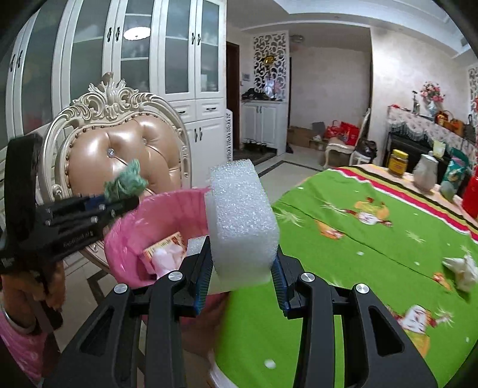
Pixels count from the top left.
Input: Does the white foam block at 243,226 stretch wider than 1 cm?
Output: Yes.
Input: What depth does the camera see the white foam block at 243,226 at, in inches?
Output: 3.4 in.
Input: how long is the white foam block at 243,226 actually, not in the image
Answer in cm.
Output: 8.6 cm.
